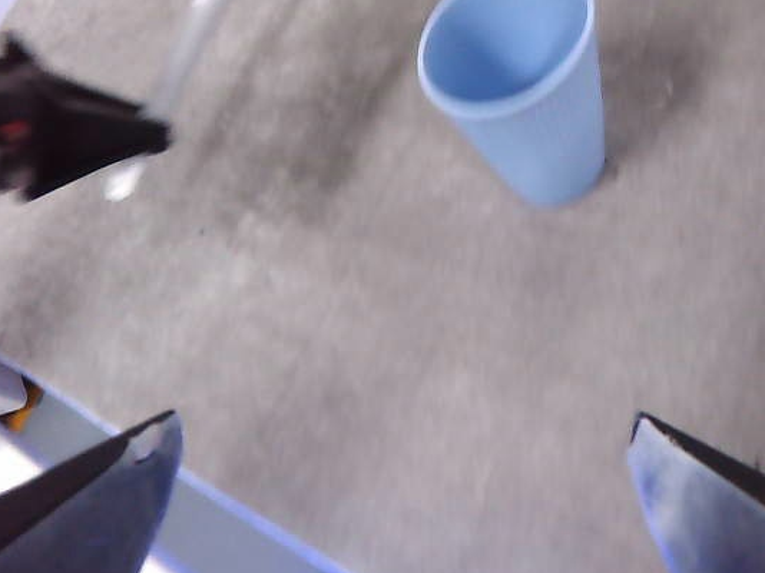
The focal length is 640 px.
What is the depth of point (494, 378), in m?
0.347
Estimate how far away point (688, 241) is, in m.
0.330
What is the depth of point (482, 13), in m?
0.316
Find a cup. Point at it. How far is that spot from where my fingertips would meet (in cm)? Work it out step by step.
Where the fingertips would meet: pixel (409, 427), depth ~ 13.4 cm
Cup: pixel (507, 55), depth ~ 33.8 cm
Ahead = object depth - fingertip depth = 33.8 - 13.4 = 20.4 cm
Right of the fingertips ~ 5.1 cm
Down from the fingertips ~ -15.5 cm
Straight-line distance = sqrt(ahead**2 + right**2 + down**2) = sqrt(20.4**2 + 5.1**2 + (-15.5)**2) = 26.1 cm
